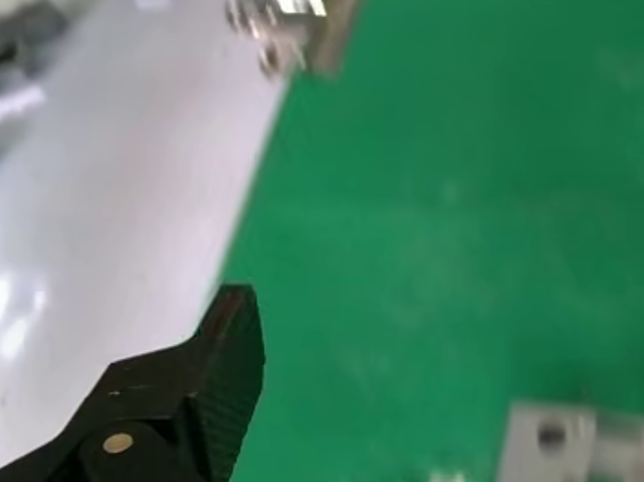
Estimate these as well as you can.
Is it the case that point x=624, y=81 lies farther from the camera than point x=299, y=158? (Y/N)
N

Point x=122, y=59 from point x=633, y=339, distance?
about 491 mm

What's the z-distance of point x=544, y=182 from the camera?
about 290 mm

Tell me by how much point x=208, y=48 is farther from the camera than point x=633, y=339.
about 355 mm

From the camera's point of view, is point x=122, y=59 more than 300 mm away? (Y/N)
Y

